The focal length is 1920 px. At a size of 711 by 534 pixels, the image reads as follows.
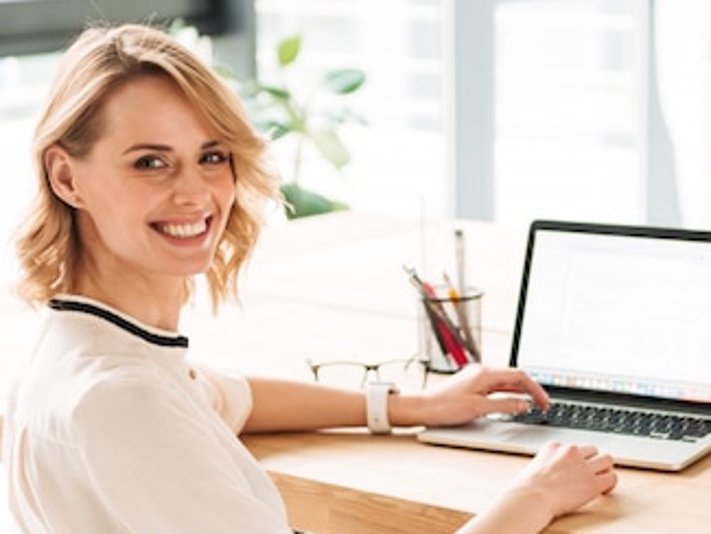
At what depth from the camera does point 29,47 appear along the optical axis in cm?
476

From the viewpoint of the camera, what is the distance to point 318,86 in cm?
513

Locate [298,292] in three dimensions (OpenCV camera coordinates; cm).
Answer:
(-9, 4, 301)

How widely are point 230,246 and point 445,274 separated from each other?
1.62 ft

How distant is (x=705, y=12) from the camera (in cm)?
577

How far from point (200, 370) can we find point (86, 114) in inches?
17.6

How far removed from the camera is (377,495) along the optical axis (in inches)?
78.7

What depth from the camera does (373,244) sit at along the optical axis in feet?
11.2

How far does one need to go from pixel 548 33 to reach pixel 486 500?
4.47 m

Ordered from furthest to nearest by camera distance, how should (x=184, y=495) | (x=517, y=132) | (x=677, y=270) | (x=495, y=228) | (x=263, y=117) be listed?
(x=517, y=132), (x=263, y=117), (x=495, y=228), (x=677, y=270), (x=184, y=495)

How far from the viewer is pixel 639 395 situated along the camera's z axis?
2239mm

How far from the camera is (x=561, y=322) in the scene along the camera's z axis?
2.31 metres

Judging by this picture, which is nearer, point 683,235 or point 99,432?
point 99,432

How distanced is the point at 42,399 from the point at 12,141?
332 centimetres

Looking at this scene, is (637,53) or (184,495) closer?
(184,495)

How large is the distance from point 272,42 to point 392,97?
53 centimetres

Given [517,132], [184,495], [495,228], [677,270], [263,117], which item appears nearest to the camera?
[184,495]

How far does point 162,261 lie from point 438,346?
2.21ft

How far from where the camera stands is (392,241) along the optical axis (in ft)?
11.2

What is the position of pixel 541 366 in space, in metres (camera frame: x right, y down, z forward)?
(0.22, 0.12, 2.31)

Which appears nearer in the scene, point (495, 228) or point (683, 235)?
point (683, 235)

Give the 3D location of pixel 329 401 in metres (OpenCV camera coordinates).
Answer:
(-0.03, 0.16, 2.25)

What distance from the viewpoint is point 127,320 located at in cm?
185
